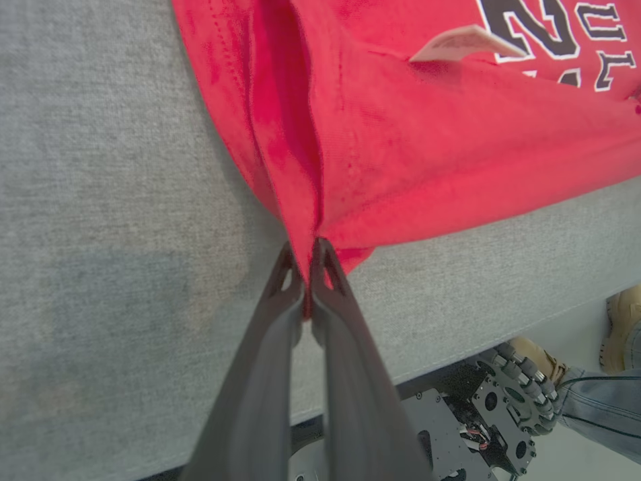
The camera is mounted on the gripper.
Answer this for the image: the spot at pixel (387, 274) closer to the camera than the spot at pixel (370, 60)? True or false?
False.
Let me check the distance from the spot at pixel (49, 359) to the spot at pixel (446, 20). In millimetres, please. No need to be exact. Leave out the unit.
203
How far into the scene is the spot at pixel (288, 103), counting from the camera? In millimetres, please. No need to be exact. Leave out the unit.
108
Can you tell if the spot at pixel (446, 20) is closer to the camera than the spot at pixel (49, 359)? True or false?
False.
How far is the spot at pixel (480, 133) from me, looking through this camera? In millimetres, please. No need to be exact. Leave out the unit.
142
Between the spot at pixel (360, 83) and the spot at pixel (387, 274), what's the distance? In millimetres, please. No need to be exact. Leave out the unit.
82
Less than 47 millimeters between the lens and the spot at pixel (360, 83)? True or false?
False.
